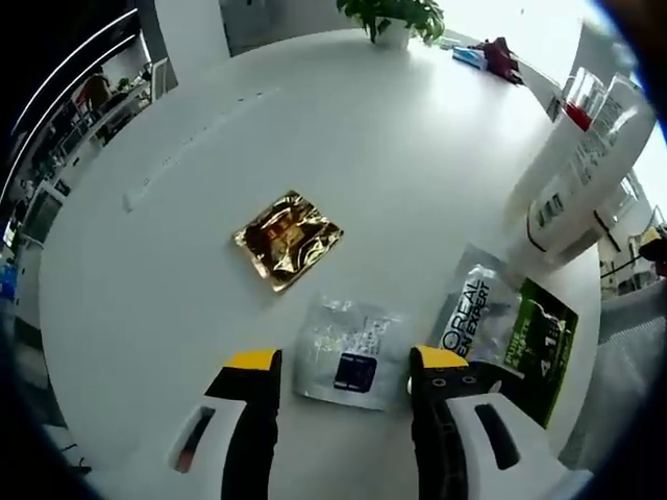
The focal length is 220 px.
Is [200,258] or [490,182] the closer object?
[200,258]

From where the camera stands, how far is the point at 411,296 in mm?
138

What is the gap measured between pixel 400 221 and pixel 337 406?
138 mm

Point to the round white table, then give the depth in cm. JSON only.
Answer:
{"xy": [155, 270], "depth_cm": 14.9}

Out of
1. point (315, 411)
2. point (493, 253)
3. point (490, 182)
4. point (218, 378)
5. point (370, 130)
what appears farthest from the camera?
point (370, 130)

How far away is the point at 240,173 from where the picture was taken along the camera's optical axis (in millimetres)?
195

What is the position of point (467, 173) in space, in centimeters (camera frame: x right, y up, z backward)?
(13.5, 7.9, -19.2)

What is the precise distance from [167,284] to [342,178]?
0.179 m

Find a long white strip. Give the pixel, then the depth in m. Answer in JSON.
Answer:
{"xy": [191, 143], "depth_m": 0.235}

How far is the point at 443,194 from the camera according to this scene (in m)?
0.177

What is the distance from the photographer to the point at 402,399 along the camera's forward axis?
0.353ft

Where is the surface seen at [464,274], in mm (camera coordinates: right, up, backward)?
(92, -18, -142)

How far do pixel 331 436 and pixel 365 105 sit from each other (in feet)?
1.142

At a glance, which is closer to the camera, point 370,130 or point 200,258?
point 200,258

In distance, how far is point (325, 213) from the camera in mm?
169

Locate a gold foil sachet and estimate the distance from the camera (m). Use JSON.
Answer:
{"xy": [286, 238], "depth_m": 0.158}

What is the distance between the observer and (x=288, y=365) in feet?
0.393

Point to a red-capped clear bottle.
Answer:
(571,102)

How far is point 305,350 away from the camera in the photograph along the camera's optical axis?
0.124m

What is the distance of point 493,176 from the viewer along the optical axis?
0.630 ft

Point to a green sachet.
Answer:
(539, 342)

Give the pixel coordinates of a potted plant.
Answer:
(390, 17)

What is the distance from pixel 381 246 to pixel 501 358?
4.90 inches
